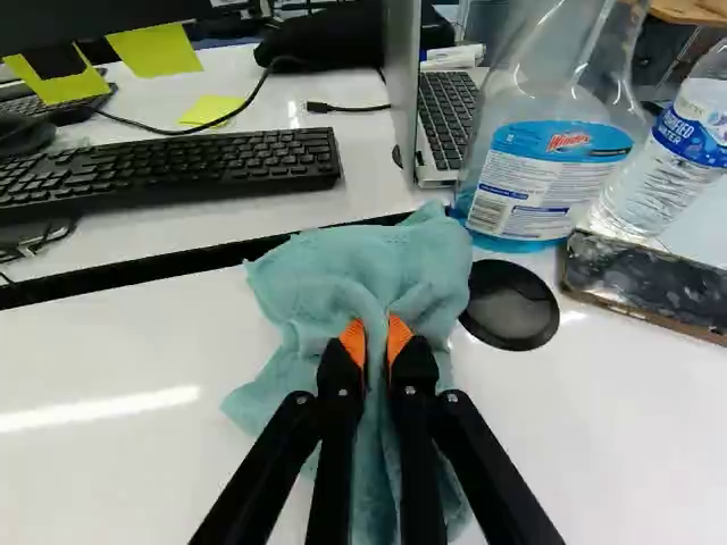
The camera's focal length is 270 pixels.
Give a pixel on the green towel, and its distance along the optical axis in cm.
(342, 267), 18.4 centimetres
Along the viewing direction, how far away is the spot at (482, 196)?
22.4 centimetres
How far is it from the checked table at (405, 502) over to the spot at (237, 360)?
Not in this picture
